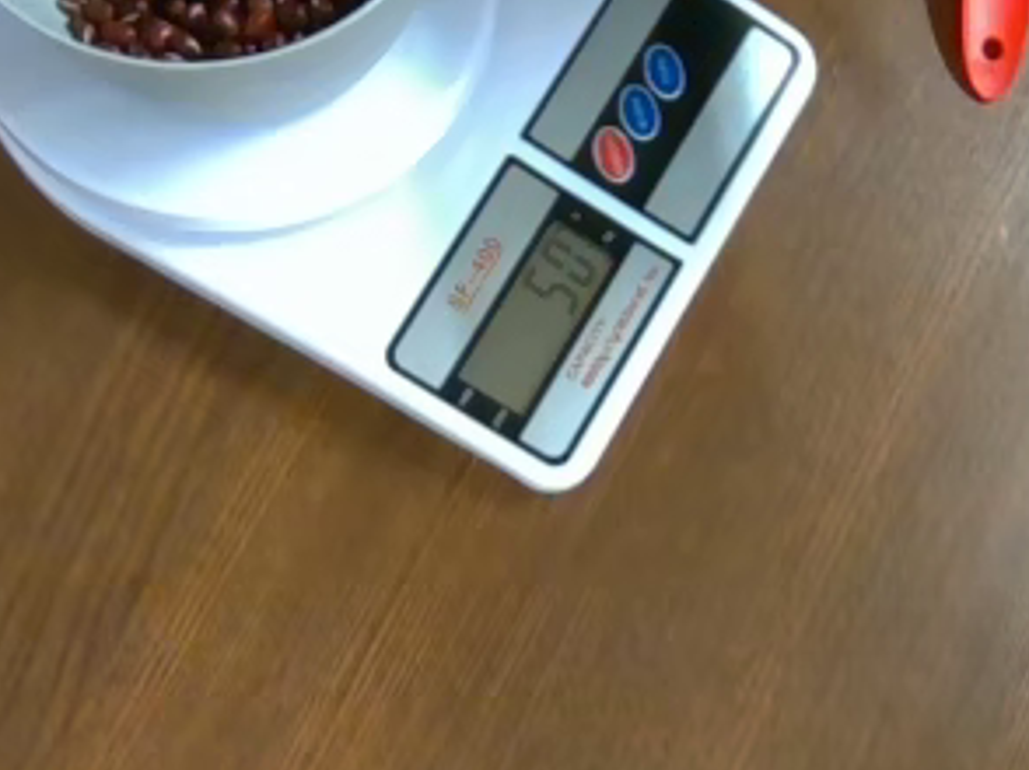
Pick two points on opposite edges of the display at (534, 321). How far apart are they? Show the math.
Physical size ≈ 5.2 cm
Edge pixels: (489, 398), (585, 239)
Apparent size = √((585 − 489)² + (398 − 239)²) = 186 px
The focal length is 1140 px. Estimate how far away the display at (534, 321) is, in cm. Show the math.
Depth = focal length × physical size ÷ apparent size = 1140 × 5.2 ÷ 186 = 31.9 cm
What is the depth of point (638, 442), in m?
0.321
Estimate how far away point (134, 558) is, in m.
0.310
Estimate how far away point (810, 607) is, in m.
0.317
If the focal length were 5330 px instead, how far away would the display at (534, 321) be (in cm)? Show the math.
Depth = focal length × physical size ÷ apparent size = 5330 × 5.2 ÷ 186 = 149.0 cm
